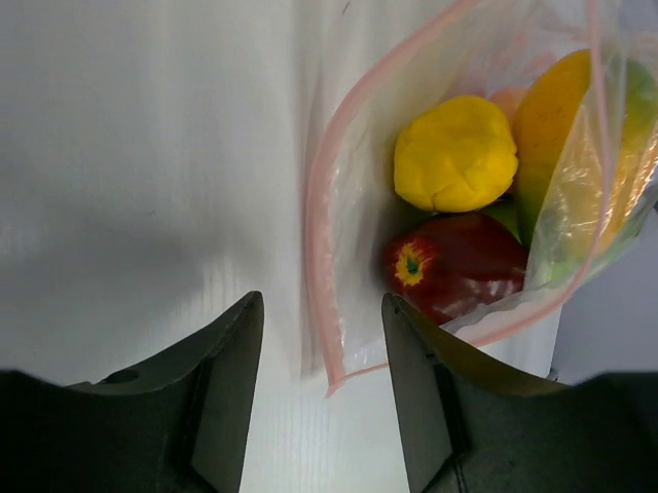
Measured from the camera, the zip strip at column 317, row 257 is 8 in away.
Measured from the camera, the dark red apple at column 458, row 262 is 8 in away.
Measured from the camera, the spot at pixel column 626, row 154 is 7 in away.
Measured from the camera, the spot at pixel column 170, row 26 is 5 in away.
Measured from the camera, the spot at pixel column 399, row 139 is 9 in away.
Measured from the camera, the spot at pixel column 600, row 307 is 29 in away.
